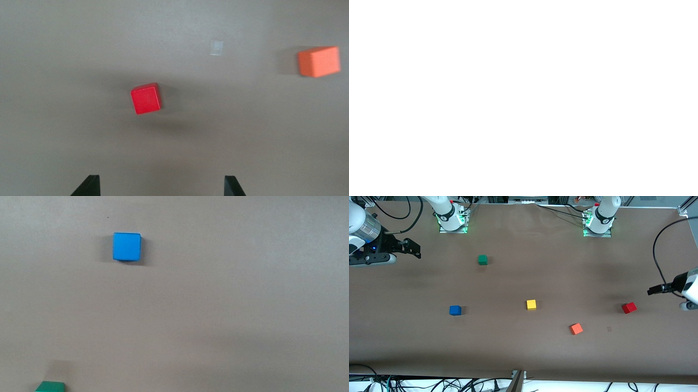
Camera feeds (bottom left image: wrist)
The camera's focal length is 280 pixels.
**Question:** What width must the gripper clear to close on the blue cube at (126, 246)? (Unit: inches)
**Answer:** ~2.1 inches

